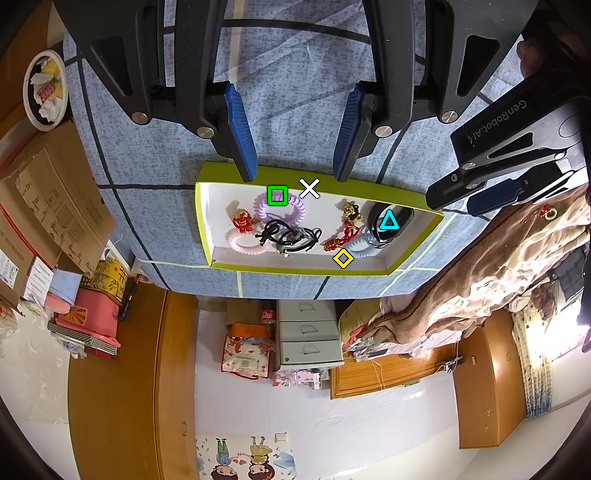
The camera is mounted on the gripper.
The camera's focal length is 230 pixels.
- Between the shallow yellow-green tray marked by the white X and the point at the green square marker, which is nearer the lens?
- the shallow yellow-green tray marked by the white X
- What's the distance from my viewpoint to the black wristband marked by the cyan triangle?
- 281 millimeters
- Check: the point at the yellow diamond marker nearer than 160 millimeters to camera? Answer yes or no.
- no
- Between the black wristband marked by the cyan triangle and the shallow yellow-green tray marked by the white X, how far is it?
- 138 millimeters
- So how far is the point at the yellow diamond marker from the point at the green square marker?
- 163 millimeters
